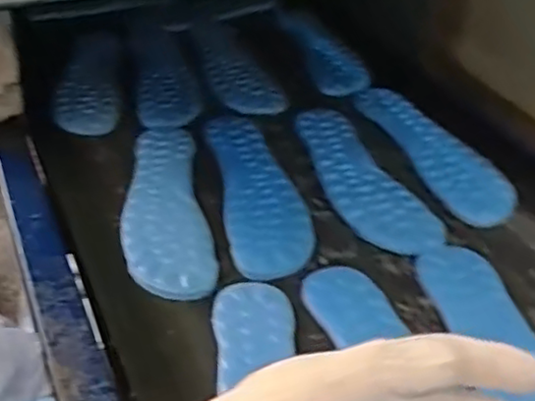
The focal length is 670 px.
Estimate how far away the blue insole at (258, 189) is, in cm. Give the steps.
Edge pixels: (239, 117), (278, 279)
Real size: about 17.7 cm
Apparent size = sqrt((278 - 239)^2 + (279 - 117)^2) = 167 px
Depth = focal length * real size / apparent size = 670 * 17.7 / 167 = 71.0 cm
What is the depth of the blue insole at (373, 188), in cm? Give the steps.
Edge pixels: (296, 116), (421, 252)
Real size: about 20.1 cm
Apparent size = sqrt((421 - 296)^2 + (252 - 116)^2) = 185 px
Depth = focal length * real size / apparent size = 670 * 20.1 / 185 = 72.8 cm
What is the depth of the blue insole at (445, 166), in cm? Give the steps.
Edge pixels: (371, 87), (505, 220)
Real size: about 21.8 cm
Apparent size = sqrt((505 - 371)^2 + (220 - 87)^2) = 189 px
Depth = focal length * real size / apparent size = 670 * 21.8 / 189 = 77.3 cm
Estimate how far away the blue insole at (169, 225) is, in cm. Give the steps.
Edge pixels: (146, 130), (180, 301)
Real size: about 17.9 cm
Apparent size = sqrt((180 - 146)^2 + (301 - 130)^2) = 174 px
Depth = focal length * real size / apparent size = 670 * 17.9 / 174 = 68.9 cm
